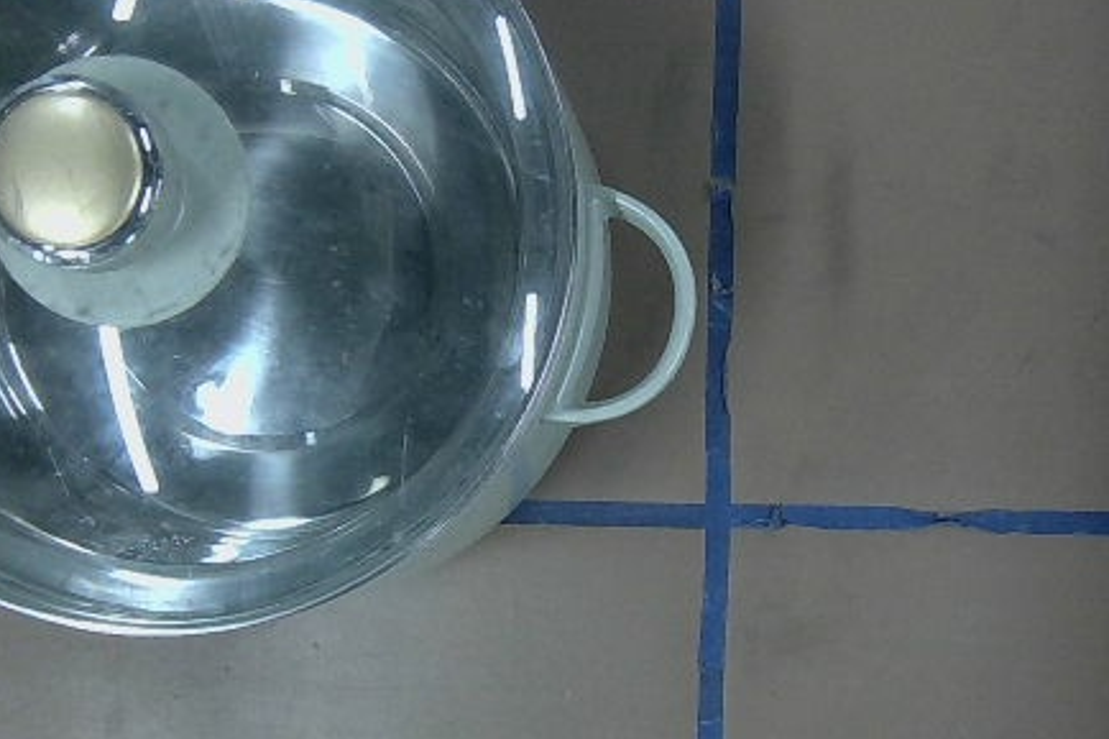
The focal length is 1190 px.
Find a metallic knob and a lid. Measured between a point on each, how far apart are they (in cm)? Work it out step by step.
Metallic knob: pixel (65, 170), depth ≈ 27.9 cm
Lid: pixel (213, 200), depth ≈ 30.4 cm
Difference across the image ≈ 2.5 cm
Depth difference = 30.4 − 27.9 = 2.5 cm
Total distance = √(difference across the image² + depth difference²) = √(2.5² + 2.5²) = 3.5 cm
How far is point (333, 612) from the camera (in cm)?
47.8
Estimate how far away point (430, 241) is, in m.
0.43
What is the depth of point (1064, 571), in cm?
48.0
